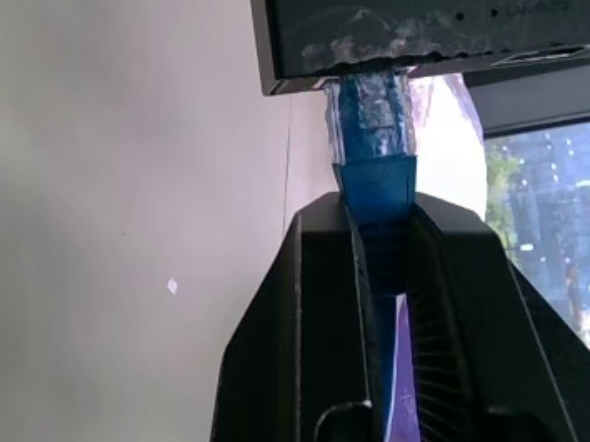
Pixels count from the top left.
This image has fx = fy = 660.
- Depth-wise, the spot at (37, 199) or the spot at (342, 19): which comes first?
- the spot at (342, 19)
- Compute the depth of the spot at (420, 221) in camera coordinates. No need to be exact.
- 3 inches
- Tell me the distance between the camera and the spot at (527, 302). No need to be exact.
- 3 inches
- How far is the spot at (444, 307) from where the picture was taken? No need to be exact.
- 3 inches
